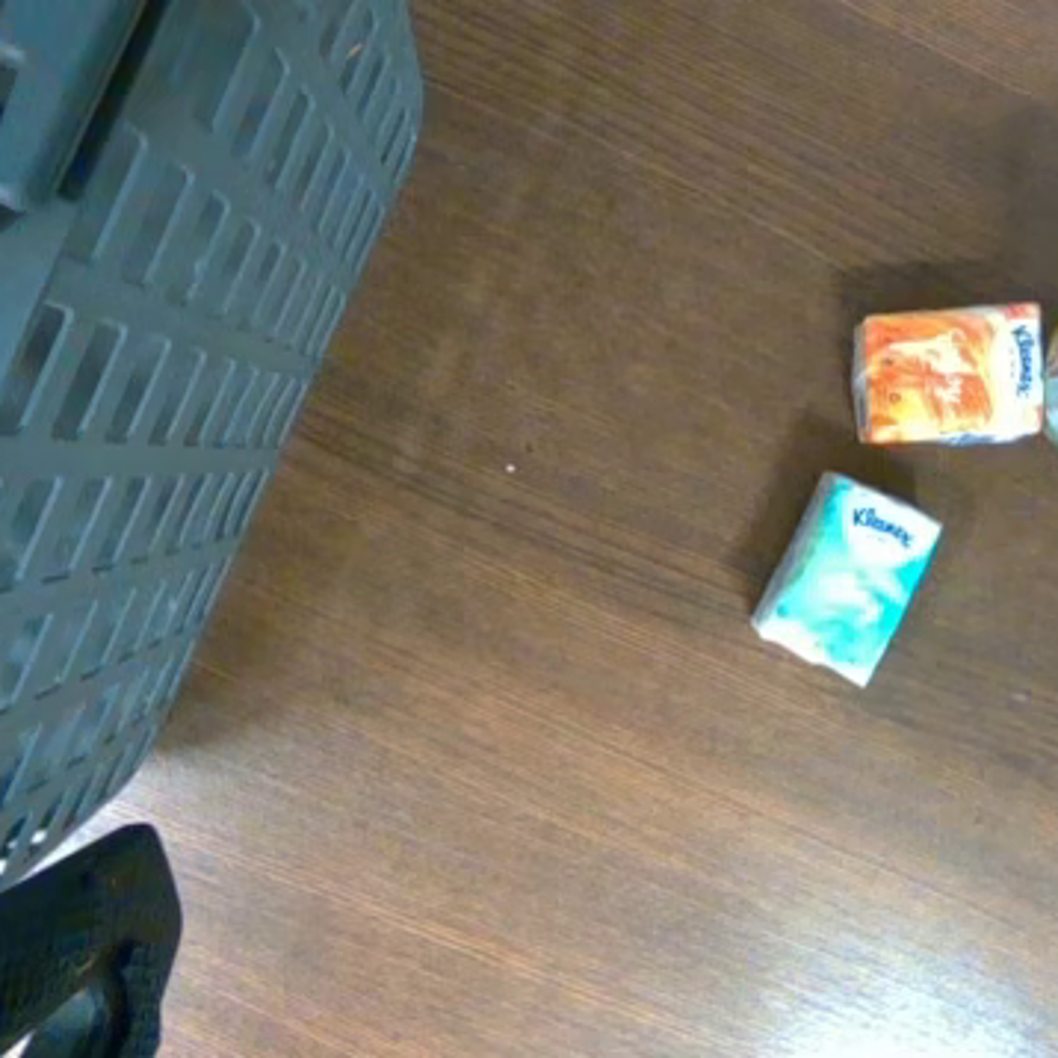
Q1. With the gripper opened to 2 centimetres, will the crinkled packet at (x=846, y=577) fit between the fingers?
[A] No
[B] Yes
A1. A

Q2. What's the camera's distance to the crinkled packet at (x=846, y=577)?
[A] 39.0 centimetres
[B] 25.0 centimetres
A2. A

